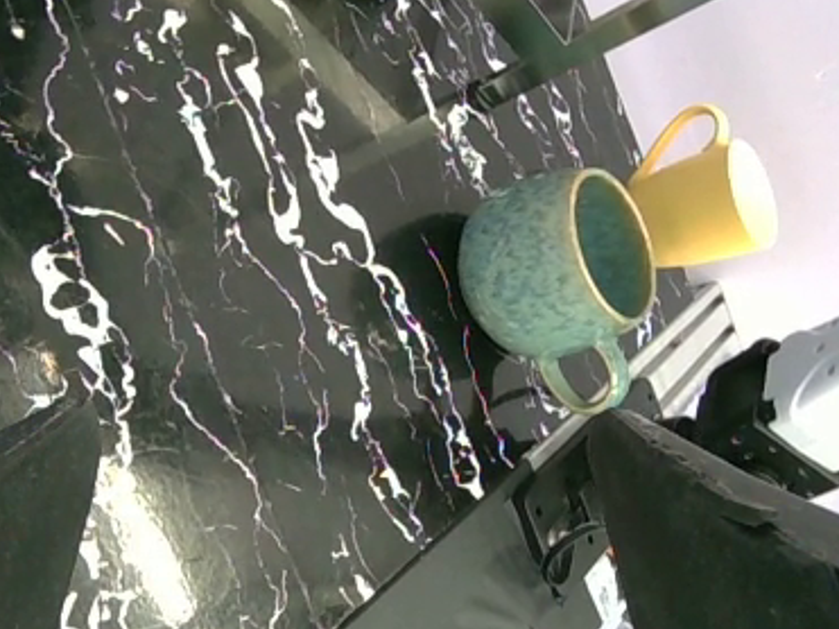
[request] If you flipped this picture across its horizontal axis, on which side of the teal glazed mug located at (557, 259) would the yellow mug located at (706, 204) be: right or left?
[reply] Right
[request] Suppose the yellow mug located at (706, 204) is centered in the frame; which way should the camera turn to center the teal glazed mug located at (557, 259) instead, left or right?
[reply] Left
